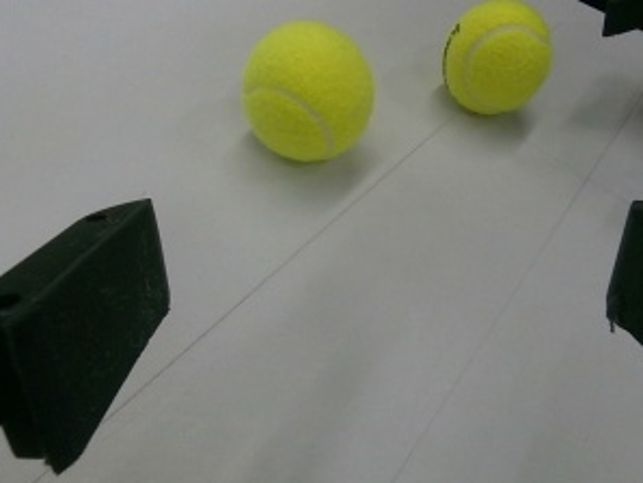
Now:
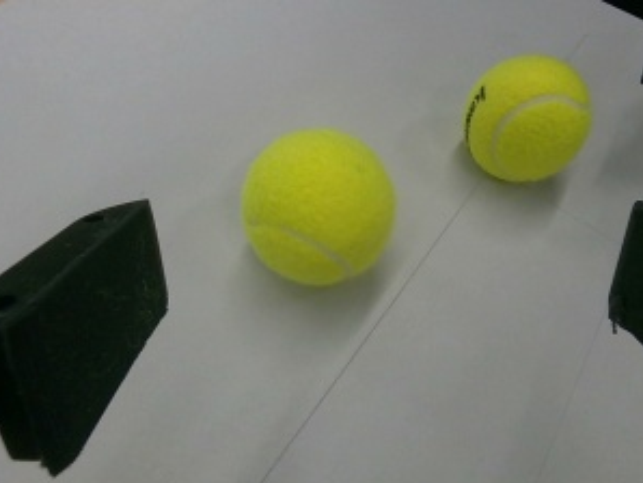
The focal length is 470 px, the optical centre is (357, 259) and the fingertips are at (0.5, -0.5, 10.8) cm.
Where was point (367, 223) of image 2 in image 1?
[347, 91]
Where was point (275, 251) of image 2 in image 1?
[267, 111]
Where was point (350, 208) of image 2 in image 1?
[333, 73]
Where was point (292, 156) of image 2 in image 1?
[287, 31]
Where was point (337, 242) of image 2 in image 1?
[320, 103]
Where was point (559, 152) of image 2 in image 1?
[522, 77]
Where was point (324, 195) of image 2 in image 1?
[312, 60]
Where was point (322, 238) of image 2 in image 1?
[308, 97]
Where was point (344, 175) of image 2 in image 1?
[329, 47]
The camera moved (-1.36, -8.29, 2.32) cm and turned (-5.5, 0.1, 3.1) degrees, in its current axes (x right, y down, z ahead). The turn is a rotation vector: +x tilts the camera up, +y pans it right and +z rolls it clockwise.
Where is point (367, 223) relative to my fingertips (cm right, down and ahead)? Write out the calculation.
In image 1: (347, 91)
Lens distortion: small
Corrected for the turn = (347, 91) rotated by (5.5, -0.1, -3.1) degrees = (335, 39)
Disparity in y = 39 - 223 = -184 px
Pixels from centre = 39 - 259 = -220 px
Depth = (focal length × move down - pixels from centre × move ahead) / disparity = (470 × (-8.29) - (-220) × 2.32) / (-184) = (-3896.3 - (-510.4)) / (-184) = -3385.9 / (-184) = 18.4 cm
Right of the camera = (x - centre x) × depth / focal length = (367 - 357) × 18.4 / 470 = 0.4 cm
Down from the camera = (y - centre y) × depth / focal length = (223 - 259) × 18.4 / 470 = -1.4 cm
From the fingertips = (right, down, depth) - fingertips = (0.4, -1.4, 18.4) - (0.5, -0.5, 10.8) = (-0.1, -0.9, 7.6) cm
Between the fingers? no
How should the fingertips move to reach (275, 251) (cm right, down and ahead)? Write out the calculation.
In image 1: (267, 111)
Lens distortion: small
Corrected for the turn = (267, 111) rotated by (5.5, -0.1, -3.1) degrees = (254, 65)
Disparity in y = 65 - 251 = -186 px
Pixels from centre = 65 - 259 = -194 px
Depth = (focal length × move down - pixels from centre × move ahead) / disparity = (470 × (-8.29) - (-194) × 2.32) / (-186) = (-3896.3 - (-450.08)) / (-186) = -3446.22 / (-186) = 18.5 cm
Right of the camera = (x - centre x) × depth / focal length = (275 - 357) × 18.5 / 470 = -3.2 cm
Down from the camera = (y - centre y) × depth / focal length = (251 - 259) × 18.5 / 470 = -0.3 cm
From the fingertips = (right, down, depth) - fingertips = (-3.2, -0.3, 18.5) - (0.5, -0.5, 10.8) = (-3.7, 0.2, 7.7) cm
Between the fingers? no
